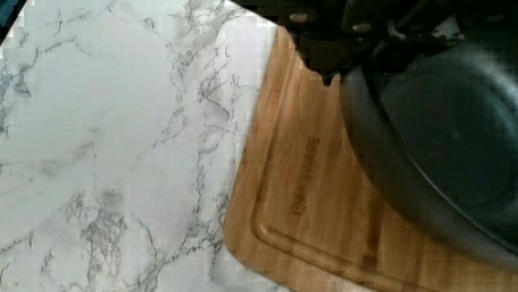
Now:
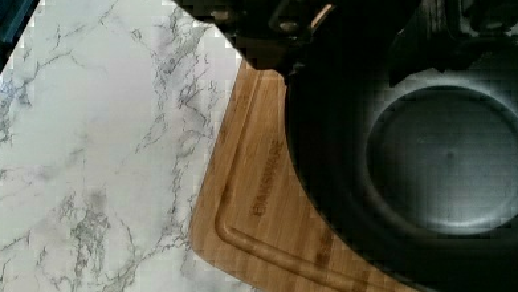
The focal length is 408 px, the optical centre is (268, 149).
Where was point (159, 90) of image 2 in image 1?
[177, 83]
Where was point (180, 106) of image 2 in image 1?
[201, 100]
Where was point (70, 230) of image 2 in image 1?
[81, 231]
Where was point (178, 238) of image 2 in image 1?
[204, 239]
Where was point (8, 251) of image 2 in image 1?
[7, 255]
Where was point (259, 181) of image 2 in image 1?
[296, 179]
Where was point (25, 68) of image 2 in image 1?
[22, 54]
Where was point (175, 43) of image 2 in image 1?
[192, 34]
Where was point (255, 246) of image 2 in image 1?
[295, 247]
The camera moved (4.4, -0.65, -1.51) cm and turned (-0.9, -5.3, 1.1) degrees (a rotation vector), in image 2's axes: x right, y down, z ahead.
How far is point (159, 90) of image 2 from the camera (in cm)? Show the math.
In image 1: (177, 83)
Lens distortion: small
Without the rotation = (177, 83) rotated by (0.9, 5.3, -1.1) degrees = (214, 79)
Disparity in x = 214 − 159 = 55 px
Pixels from centre = 214 − 268 = -54 px
Depth = (focal length × move right − pixels from centre × move ahead) / disparity = (408 × 4.4 − (-54) × (-1.51)) / 55 = (1795.2 − 81.54) / 55 = 1713.66 / 55 = 31.2 cm
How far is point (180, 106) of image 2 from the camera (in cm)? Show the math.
In image 1: (201, 100)
Lens distortion: small
Without the rotation = (201, 100) rotated by (0.9, 5.3, -1.1) degrees = (238, 95)
Disparity in x = 238 − 180 = 58 px
Pixels from centre = 238 − 268 = -30 px
Depth = (focal length × move right − pixels from centre × move ahead) / disparity = (408 × 4.4 − (-30) × (-1.51)) / 58 = (1795.2 − 45.3) / 58 = 1749.9 / 58 = 30.2 cm
